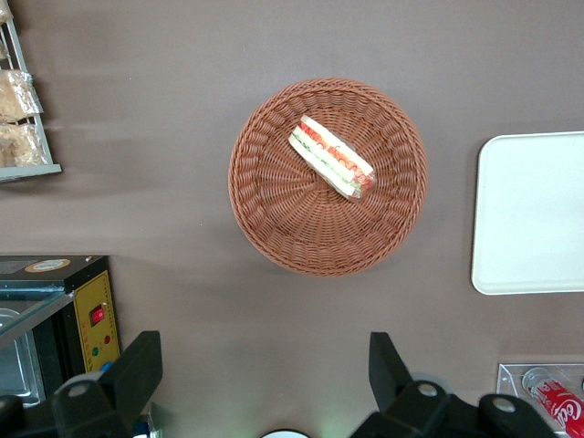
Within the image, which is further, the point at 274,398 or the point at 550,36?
the point at 274,398

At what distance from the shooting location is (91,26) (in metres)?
0.536

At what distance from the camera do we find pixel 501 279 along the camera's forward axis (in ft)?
1.979

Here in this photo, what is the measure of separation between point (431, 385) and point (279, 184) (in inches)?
18.98

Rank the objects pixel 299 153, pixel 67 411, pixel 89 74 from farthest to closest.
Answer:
pixel 89 74 → pixel 299 153 → pixel 67 411

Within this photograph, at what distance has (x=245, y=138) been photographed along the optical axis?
0.510m

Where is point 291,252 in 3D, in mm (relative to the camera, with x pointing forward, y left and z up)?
(573, 5, -46)

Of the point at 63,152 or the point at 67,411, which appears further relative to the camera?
the point at 63,152

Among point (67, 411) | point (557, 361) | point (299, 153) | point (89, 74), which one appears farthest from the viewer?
point (557, 361)

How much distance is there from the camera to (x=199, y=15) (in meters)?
0.528

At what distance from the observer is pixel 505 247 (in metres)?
0.590

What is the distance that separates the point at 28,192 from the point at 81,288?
0.209 meters

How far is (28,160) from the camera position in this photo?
0.554 metres

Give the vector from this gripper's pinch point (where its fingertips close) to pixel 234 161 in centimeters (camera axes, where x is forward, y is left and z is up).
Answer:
(35.8, 7.7, 14.4)

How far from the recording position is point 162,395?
0.676 m

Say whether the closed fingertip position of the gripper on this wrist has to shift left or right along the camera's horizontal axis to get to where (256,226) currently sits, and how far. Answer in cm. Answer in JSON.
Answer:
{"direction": "left", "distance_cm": 4.7}

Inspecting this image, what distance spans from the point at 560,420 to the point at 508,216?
1.045 feet

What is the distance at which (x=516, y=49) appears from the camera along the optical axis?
20.66 inches

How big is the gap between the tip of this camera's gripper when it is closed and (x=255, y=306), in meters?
0.479

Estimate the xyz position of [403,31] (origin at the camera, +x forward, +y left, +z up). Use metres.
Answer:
(0.524, -0.163, 0.287)

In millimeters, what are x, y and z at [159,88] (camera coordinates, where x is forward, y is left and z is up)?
(553, 213, 212)

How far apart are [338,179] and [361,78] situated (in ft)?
0.627

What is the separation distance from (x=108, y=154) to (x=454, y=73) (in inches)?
22.19

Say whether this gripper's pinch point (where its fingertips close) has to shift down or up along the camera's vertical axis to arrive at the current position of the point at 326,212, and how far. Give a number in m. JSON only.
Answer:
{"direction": "up", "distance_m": 0.071}

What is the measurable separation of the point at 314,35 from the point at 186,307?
0.499 metres

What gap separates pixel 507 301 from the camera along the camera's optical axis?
61.3 cm
